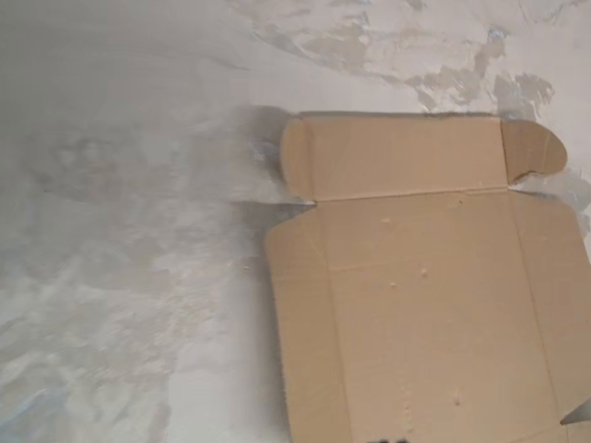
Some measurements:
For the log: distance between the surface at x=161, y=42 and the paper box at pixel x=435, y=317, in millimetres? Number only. 220
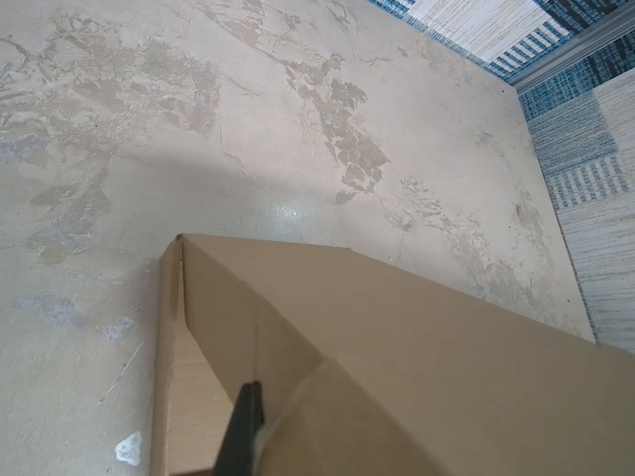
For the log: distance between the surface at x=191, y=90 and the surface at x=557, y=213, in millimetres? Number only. 751
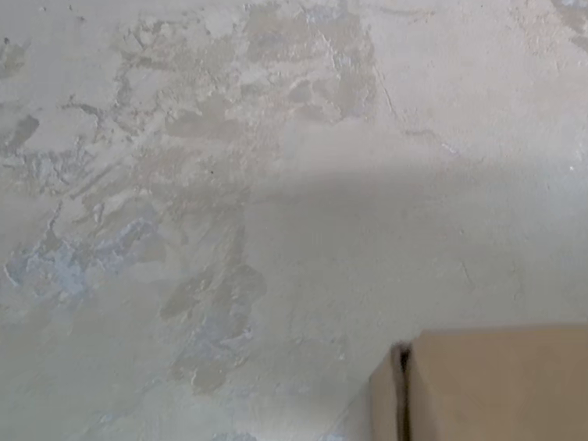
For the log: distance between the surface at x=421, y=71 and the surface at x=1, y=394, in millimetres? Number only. 254
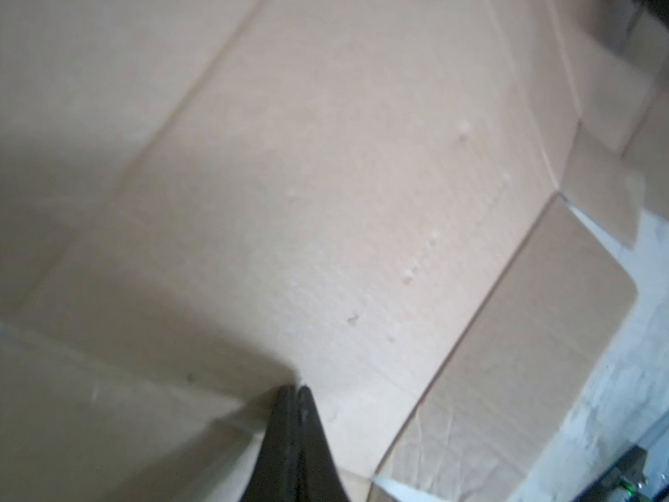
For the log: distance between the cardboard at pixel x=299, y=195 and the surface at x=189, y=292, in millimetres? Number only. 39
